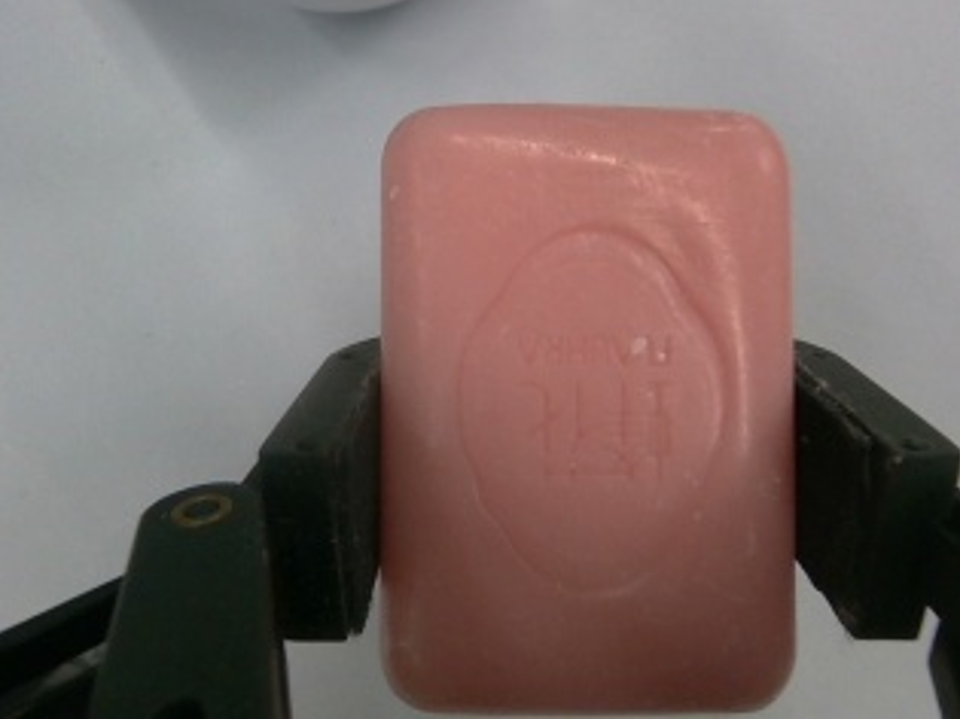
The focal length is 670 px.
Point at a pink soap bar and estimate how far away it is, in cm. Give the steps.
Pixel: (589, 336)
Endpoints: (385, 409), (790, 409)
Size in pixels = 790 - 385 = 405 px
Real size ≈ 5.0 cm
Depth = focal length × real size / size in pixels = 670 × 5.0 / 405 = 8.3 cm
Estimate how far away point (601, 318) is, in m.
0.080
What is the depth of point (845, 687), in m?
0.144
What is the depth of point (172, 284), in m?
0.149
